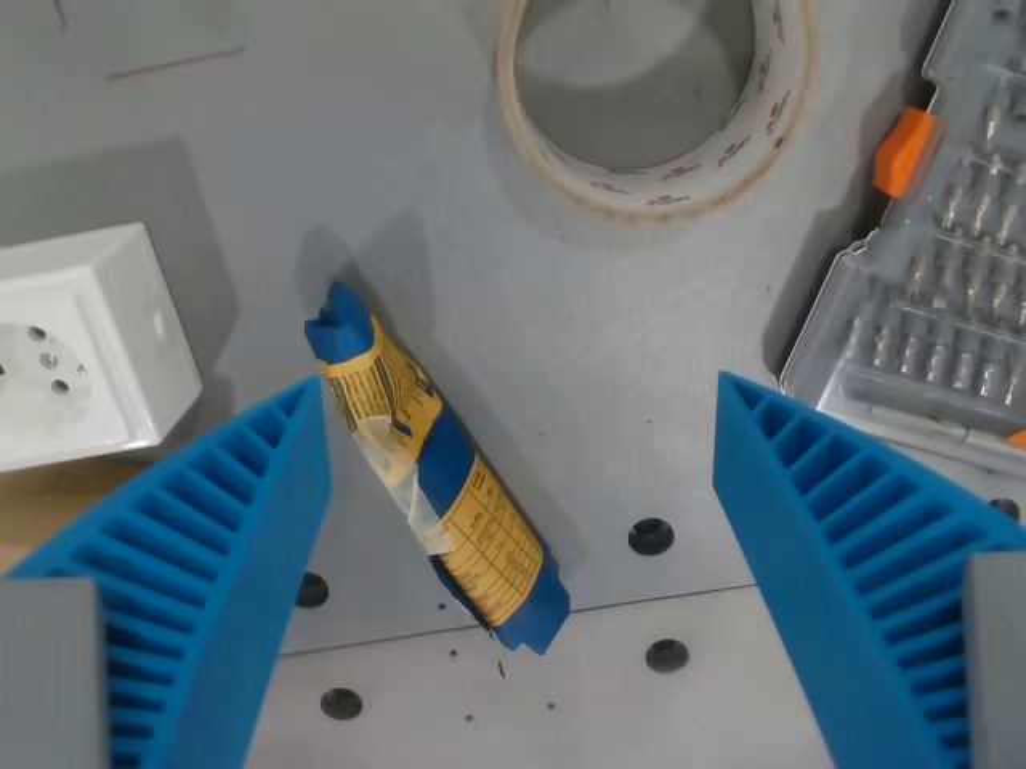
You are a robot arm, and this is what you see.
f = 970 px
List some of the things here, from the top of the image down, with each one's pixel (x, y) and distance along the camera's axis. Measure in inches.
1. roll of tape: [771, 103]; 11.0 in
2. screwdriver bit set case: [914, 337]; 12.8 in
3. white power socket: [96, 359]; 11.5 in

